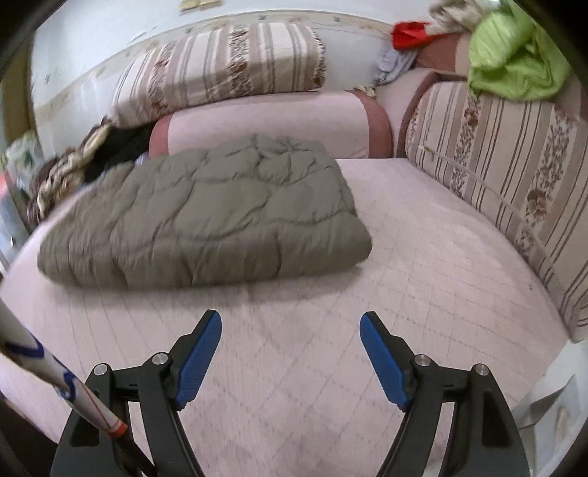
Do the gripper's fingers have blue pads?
Yes, the fingers have blue pads.
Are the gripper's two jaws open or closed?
The gripper's jaws are open, with a gap between them.
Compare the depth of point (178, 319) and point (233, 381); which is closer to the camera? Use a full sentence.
Comparing point (178, 319) and point (233, 381), the smaller distance from the camera belongs to point (233, 381).
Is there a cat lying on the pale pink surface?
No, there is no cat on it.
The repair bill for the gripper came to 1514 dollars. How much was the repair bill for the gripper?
The repair bill was 1514 dollars.
